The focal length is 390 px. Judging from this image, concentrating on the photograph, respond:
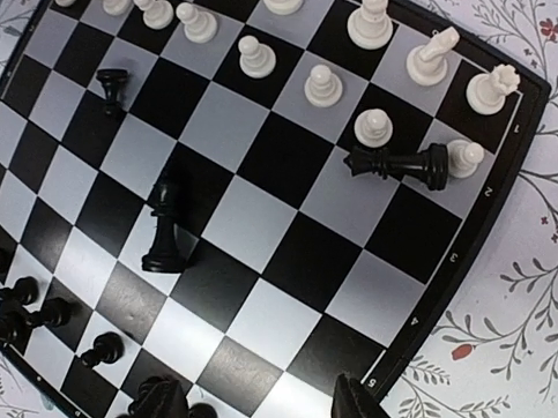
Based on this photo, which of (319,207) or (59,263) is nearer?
(319,207)

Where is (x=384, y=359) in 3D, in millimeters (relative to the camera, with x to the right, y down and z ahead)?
(46, 65, 160)

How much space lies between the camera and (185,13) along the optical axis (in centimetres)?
14.9

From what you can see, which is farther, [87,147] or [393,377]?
[87,147]

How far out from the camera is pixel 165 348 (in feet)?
0.575

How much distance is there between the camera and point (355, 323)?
162 mm

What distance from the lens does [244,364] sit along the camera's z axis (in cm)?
16.9

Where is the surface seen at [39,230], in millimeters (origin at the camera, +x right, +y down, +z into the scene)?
(-129, 12, 187)

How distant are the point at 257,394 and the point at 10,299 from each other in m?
0.137

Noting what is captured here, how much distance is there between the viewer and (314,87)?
153 mm

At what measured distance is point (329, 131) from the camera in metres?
0.163

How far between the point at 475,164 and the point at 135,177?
14.7 centimetres

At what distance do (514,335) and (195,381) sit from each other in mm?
157

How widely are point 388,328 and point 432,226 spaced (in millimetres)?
47

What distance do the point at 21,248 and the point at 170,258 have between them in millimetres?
105

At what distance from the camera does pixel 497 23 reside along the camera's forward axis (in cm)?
16.5

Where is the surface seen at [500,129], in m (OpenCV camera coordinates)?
(0.097, -0.033, 0.151)

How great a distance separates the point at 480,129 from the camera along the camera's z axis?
0.153 m

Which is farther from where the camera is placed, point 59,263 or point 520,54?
point 59,263

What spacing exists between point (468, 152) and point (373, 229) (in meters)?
0.050

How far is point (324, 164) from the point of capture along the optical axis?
0.163 meters
